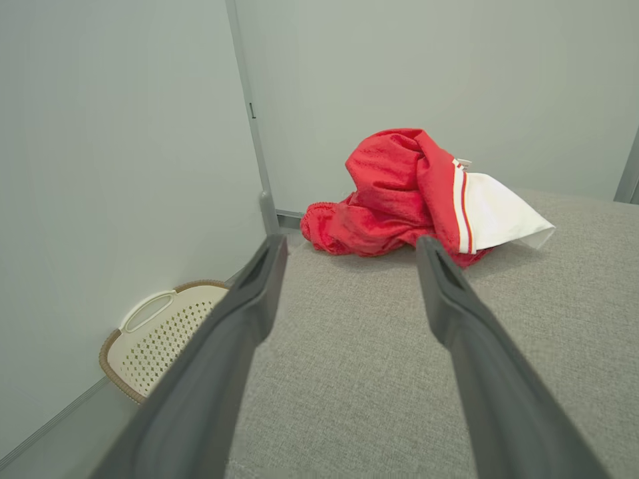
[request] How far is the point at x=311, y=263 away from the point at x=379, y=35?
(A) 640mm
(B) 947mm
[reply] (A) 640mm
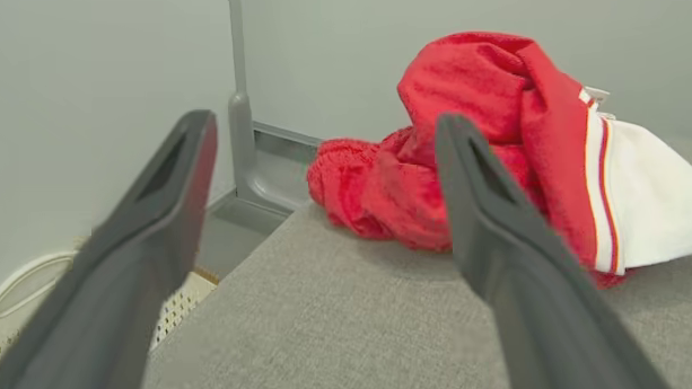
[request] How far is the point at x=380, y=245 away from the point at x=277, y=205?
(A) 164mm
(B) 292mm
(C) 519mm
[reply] (C) 519mm
